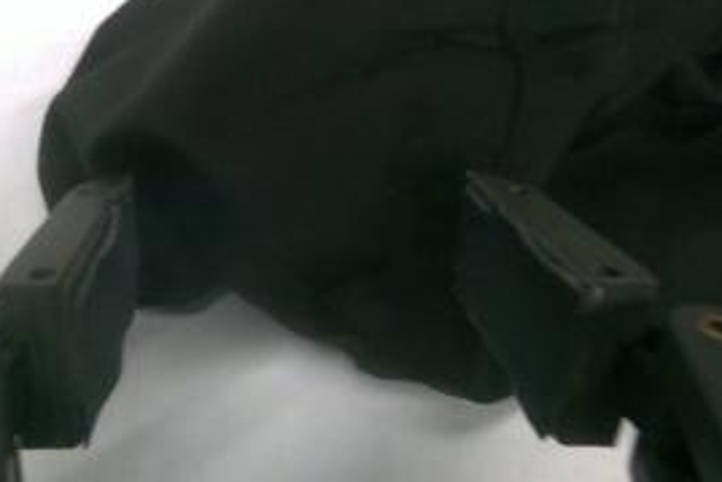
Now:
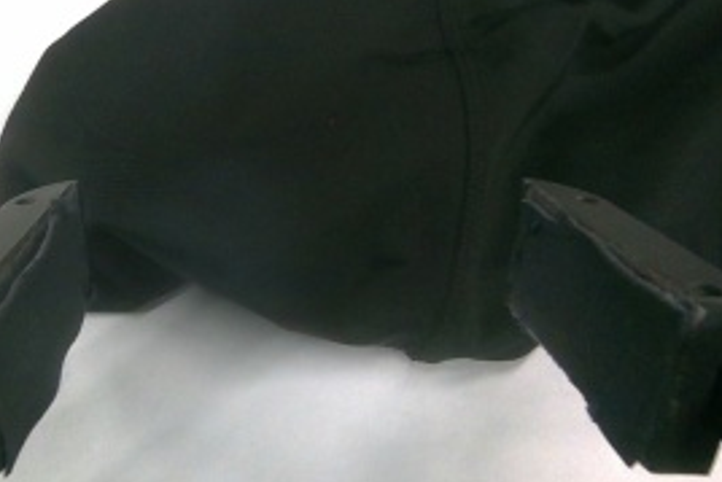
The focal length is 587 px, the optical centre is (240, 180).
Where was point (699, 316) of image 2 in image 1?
on the gripper
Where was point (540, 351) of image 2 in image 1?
hidden
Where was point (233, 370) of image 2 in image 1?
[335, 398]
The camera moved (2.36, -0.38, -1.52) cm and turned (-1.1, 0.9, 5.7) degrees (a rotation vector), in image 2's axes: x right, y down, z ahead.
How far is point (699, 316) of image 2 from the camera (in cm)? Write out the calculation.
Same point in image 1: it moves with the camera, so can't triangulate
Depth by eye ≈ 6.4 cm
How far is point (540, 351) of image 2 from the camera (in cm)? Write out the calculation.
Same point in image 1: hidden, so can't triangulate
Depth by eye ≈ 14.3 cm
